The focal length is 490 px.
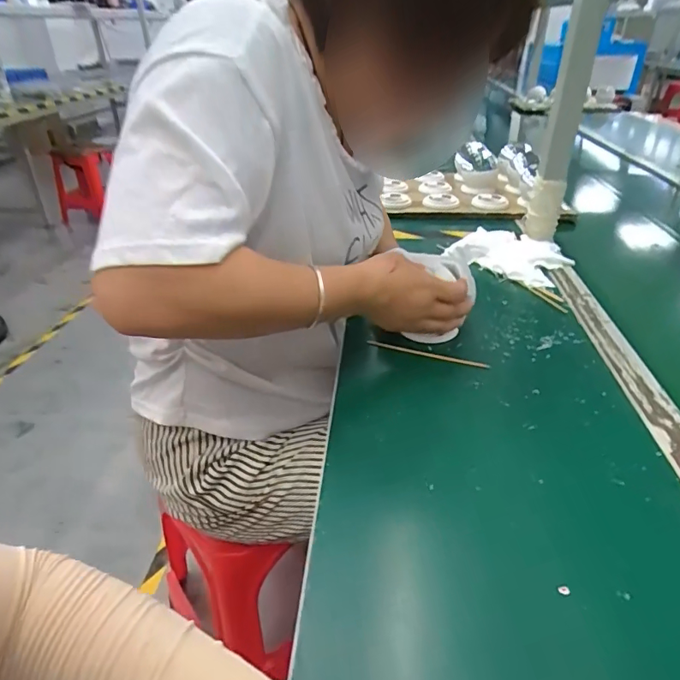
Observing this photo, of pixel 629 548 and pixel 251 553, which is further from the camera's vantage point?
pixel 251 553

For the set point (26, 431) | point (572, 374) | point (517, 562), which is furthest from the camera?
point (26, 431)

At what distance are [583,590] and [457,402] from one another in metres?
0.20

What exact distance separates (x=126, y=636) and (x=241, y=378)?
0.36m

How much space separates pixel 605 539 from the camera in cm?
36.3

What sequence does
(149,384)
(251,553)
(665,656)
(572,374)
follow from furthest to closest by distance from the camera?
(251,553), (149,384), (572,374), (665,656)

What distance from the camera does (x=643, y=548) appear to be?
1.163ft

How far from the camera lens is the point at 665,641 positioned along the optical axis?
0.30 m

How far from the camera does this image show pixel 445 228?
97.9 centimetres

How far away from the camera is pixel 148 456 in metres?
0.65

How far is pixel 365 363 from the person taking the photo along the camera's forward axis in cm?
57.5

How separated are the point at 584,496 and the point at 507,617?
12.3cm

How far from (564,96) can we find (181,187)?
67.2 cm

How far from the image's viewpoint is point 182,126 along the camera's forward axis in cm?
36.7

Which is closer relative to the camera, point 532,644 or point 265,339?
point 532,644

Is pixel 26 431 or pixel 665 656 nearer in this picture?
pixel 665 656

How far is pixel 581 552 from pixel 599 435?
139 millimetres

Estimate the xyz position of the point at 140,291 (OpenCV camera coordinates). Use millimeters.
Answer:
(-151, -37, 370)

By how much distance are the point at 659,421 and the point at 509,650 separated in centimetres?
27.9

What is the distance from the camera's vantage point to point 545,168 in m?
0.84

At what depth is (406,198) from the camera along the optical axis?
1.03m

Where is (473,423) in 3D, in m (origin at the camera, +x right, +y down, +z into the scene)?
(0.126, 0.079, 0.464)

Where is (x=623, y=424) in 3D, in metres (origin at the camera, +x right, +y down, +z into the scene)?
(0.272, 0.081, 0.470)
